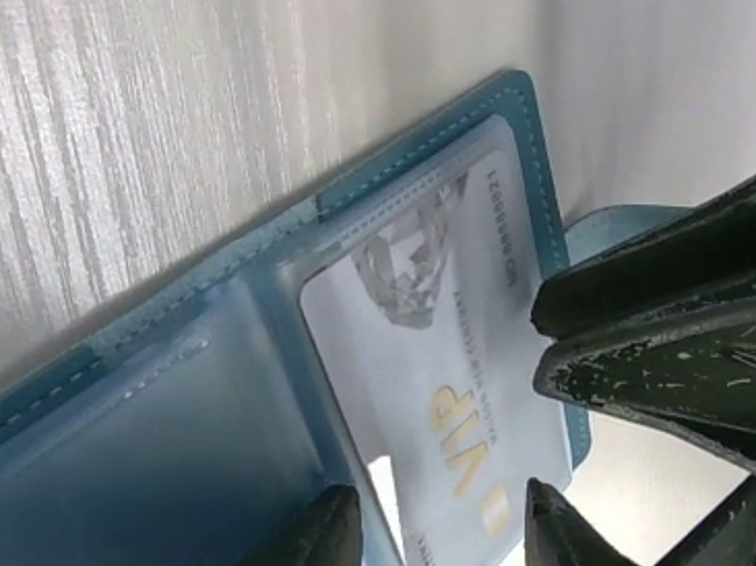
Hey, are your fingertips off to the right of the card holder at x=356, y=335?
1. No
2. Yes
2
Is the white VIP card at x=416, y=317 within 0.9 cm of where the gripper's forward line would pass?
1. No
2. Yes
1
